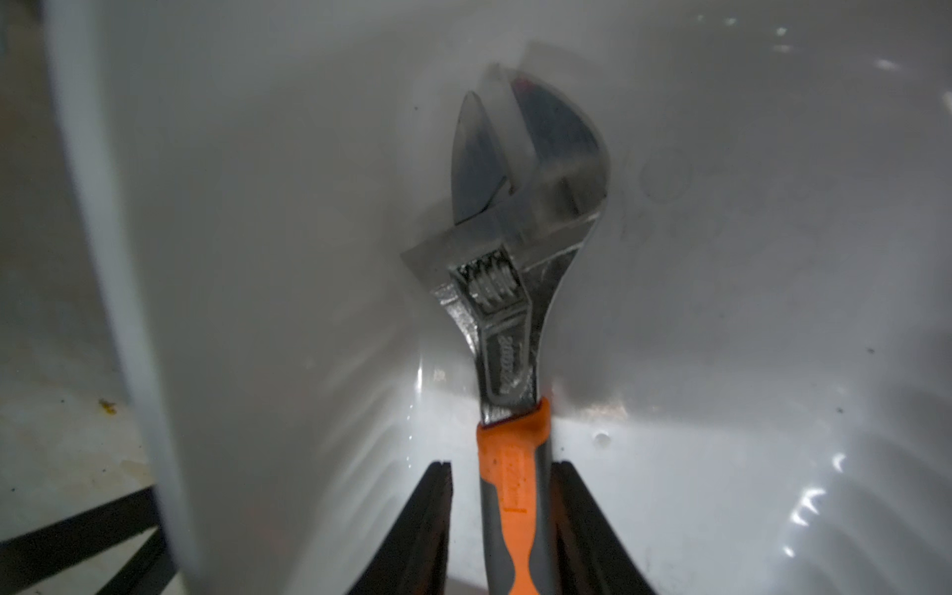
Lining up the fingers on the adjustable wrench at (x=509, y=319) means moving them 8 millimetres to the right and 40 millimetres up.
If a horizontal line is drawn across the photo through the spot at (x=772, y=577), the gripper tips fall above it.
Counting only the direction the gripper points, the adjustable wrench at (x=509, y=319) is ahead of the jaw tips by 19 millimetres.
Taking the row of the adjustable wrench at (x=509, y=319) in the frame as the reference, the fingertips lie below it.
